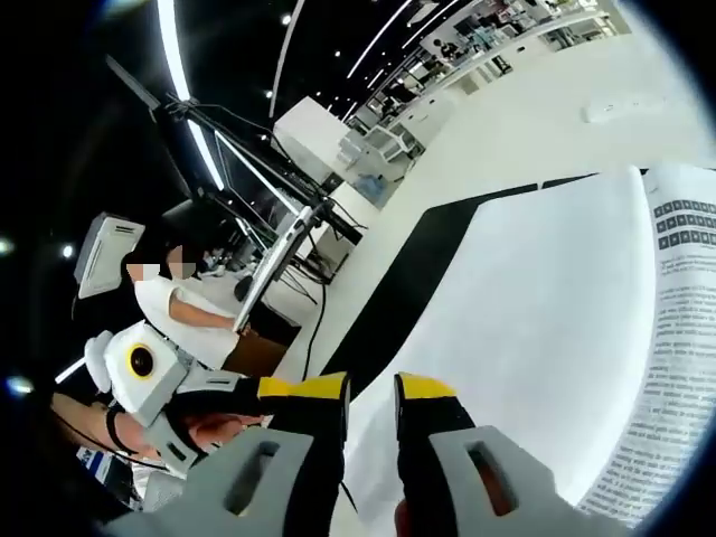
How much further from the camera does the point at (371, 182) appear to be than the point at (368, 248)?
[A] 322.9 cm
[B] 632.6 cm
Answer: A
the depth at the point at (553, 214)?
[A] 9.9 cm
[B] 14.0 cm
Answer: B
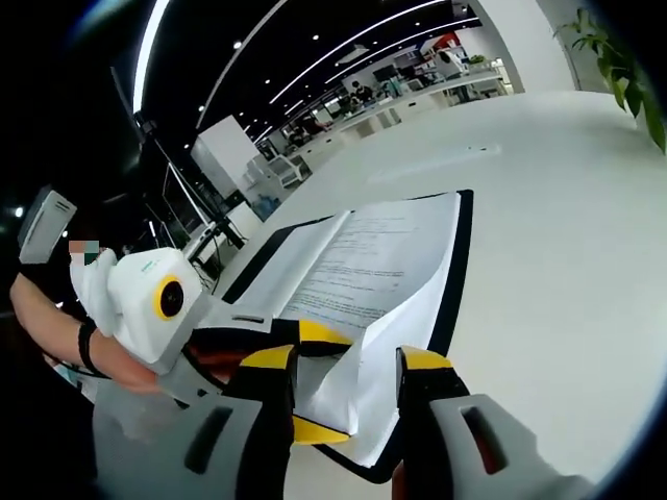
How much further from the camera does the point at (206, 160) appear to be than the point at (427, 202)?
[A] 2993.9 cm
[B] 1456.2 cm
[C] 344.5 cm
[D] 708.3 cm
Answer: C
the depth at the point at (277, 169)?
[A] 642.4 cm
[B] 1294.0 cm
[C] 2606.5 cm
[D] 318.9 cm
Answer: D
